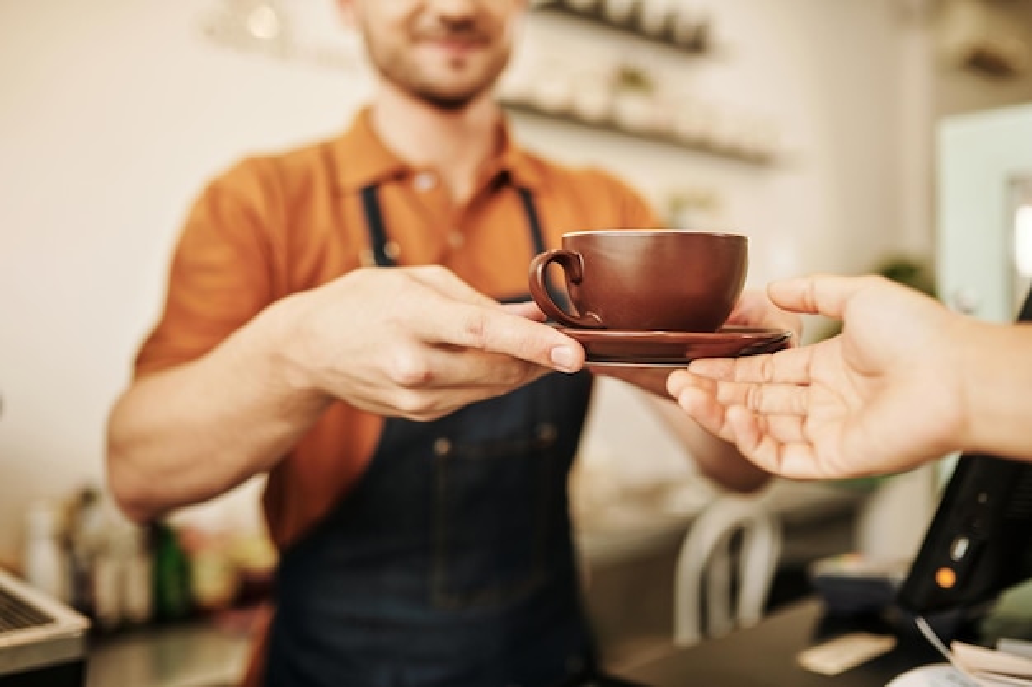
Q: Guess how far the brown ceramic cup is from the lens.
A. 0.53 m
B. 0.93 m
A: B
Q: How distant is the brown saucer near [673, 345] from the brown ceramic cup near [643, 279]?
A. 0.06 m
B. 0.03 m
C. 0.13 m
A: A
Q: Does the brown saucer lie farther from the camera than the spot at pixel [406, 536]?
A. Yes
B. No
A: B
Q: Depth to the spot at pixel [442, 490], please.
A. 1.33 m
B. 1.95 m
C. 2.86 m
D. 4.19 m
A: A
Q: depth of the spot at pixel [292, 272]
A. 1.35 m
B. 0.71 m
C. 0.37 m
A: A
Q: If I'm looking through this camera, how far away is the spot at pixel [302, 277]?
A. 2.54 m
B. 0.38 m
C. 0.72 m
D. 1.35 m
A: D
